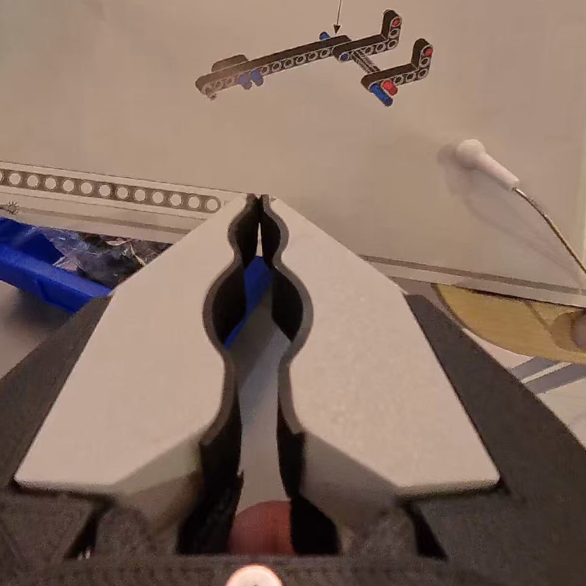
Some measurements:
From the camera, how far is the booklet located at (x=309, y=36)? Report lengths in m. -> About 0.198 meters.
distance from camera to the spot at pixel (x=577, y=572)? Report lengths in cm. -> About 6.1 centimeters.
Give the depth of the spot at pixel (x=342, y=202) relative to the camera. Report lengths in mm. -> About 207 millimeters.
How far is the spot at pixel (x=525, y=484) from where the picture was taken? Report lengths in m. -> About 0.069 meters.
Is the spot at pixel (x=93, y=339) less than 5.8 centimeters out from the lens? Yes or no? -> No.
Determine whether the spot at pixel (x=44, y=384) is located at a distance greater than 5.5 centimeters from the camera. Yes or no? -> Yes.
